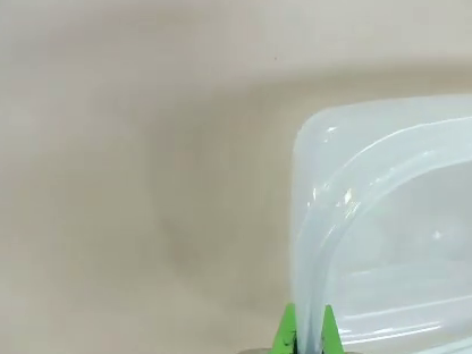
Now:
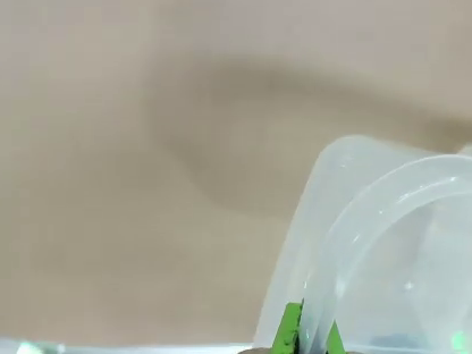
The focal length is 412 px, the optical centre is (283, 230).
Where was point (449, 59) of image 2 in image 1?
out of view
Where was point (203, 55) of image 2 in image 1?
out of view
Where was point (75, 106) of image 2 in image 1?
out of view
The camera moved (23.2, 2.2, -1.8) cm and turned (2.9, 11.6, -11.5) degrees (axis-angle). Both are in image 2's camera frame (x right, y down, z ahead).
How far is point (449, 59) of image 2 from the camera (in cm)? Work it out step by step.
Same point in image 1: out of view, so can't triangulate
Depth by eye ≈ 29.6 cm
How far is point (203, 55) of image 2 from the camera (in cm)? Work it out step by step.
Same point in image 1: out of view, so can't triangulate
Depth by eye ≈ 25.5 cm
